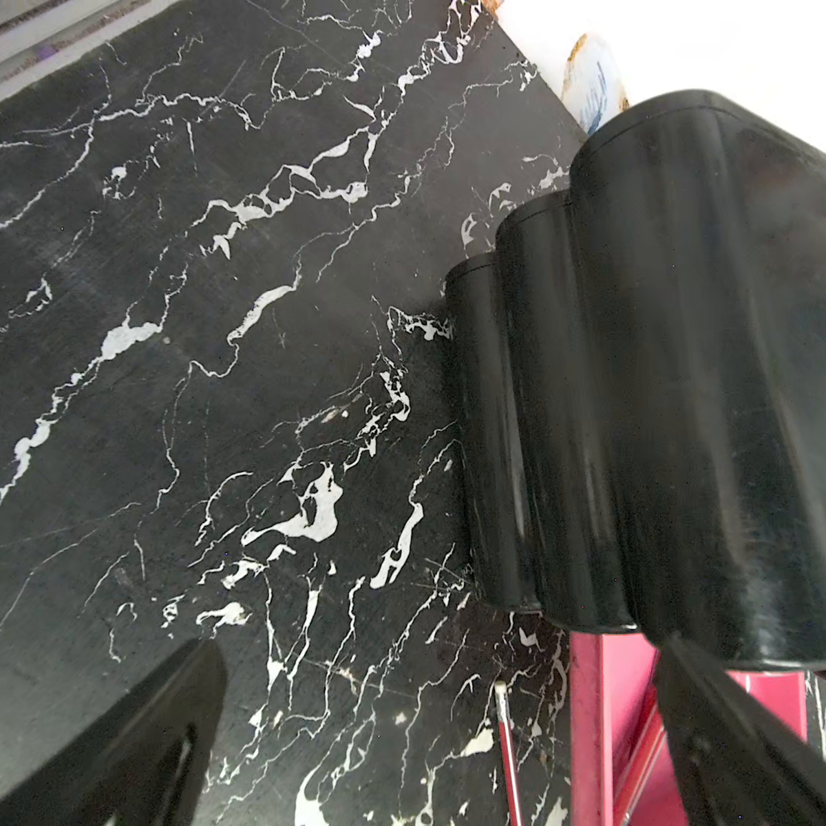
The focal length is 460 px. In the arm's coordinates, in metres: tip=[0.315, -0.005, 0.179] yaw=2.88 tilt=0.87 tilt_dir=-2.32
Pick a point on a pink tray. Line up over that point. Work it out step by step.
Pink tray: pixel (610, 661)
Spot straight below the gripper: (283, 594)
Error right in the picture ≈ 0.132 m
Error up in the picture ≈ -0.027 m
Picture right, in the arm's axes = (cos(yaw), sin(yaw)) = (cos(2.88), sin(2.88)) = (-0.966, 0.259)
Picture up, in the arm's axes = (-sin(yaw), cos(yaw)) = (-0.259, -0.966)
Move = error right × picture right + error up × picture up = 0.132 × (-0.966, 0.259) + (-0.027) × (-0.259, -0.966) = (-0.121, 0.060) m
Target = tip + move = (0.315, -0.005) + (-0.121, 0.060) = (0.194, 0.055) m
Length of the move = √((-0.121)² + 0.060²) = 0.135 m
Already lined up (within 0.02 m)? 0.135 ≥ 0.02, so no
